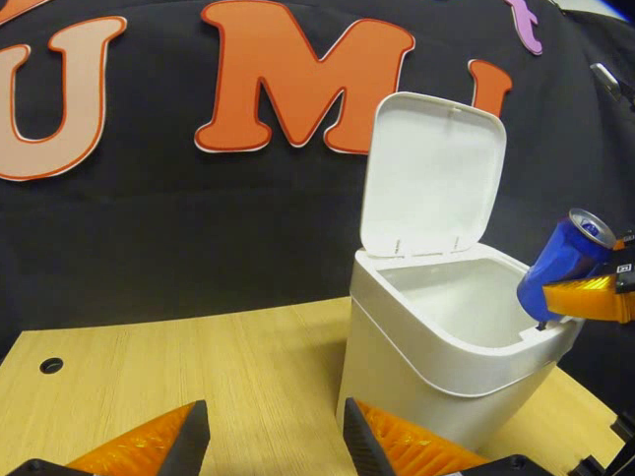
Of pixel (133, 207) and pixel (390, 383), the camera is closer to pixel (390, 383).
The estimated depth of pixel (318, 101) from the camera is 18 inches.
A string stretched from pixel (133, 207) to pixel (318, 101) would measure 13 inches.
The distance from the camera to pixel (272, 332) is 23 inches.
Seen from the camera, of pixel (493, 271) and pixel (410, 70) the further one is pixel (410, 70).
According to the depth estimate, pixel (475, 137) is 12 inches from the camera.
